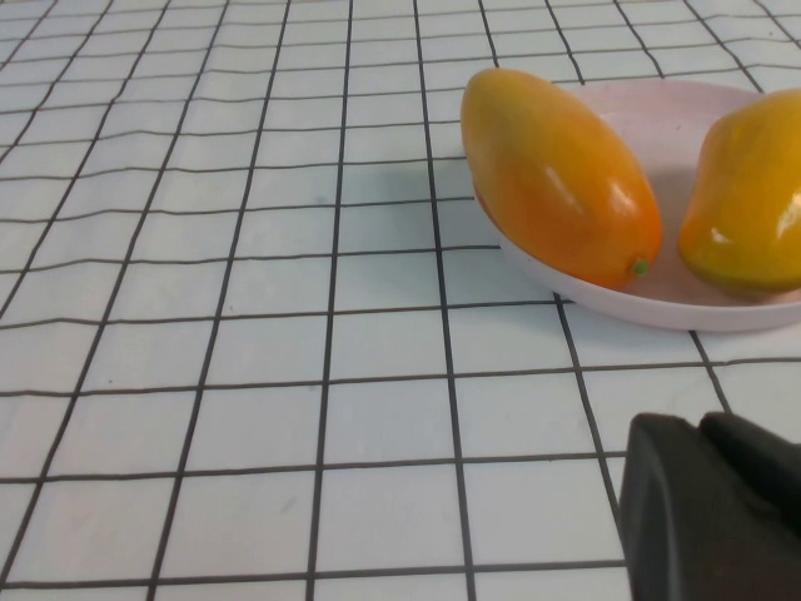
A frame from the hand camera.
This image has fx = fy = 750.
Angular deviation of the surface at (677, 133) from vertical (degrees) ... 81
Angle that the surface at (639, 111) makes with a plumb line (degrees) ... 55
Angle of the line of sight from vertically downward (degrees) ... 48
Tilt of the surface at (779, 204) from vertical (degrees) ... 59
